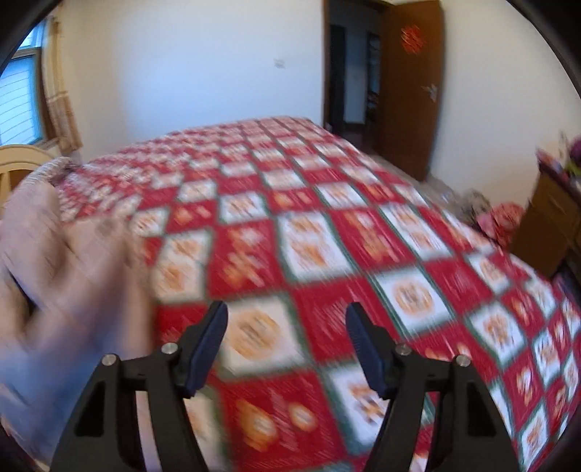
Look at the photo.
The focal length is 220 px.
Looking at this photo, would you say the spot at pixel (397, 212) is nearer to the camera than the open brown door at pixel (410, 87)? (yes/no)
Yes.
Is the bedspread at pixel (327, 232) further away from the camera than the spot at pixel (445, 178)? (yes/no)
No.
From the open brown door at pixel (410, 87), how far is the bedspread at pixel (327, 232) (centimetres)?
225.3 cm.
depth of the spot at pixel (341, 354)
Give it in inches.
7.6 in.
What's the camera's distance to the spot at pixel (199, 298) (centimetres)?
25.2 cm.
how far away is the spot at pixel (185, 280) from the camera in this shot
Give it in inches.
10.8 in.
